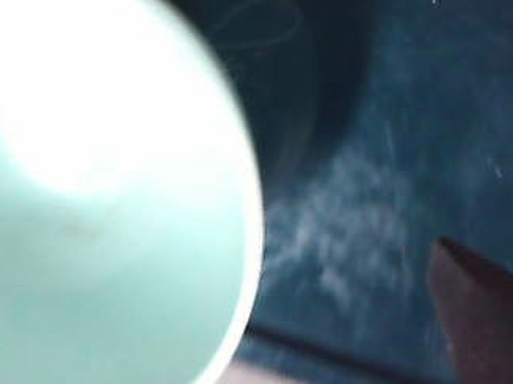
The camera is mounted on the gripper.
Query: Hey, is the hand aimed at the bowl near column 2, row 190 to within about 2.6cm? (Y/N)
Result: N.
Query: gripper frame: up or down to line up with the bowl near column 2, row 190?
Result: Down.
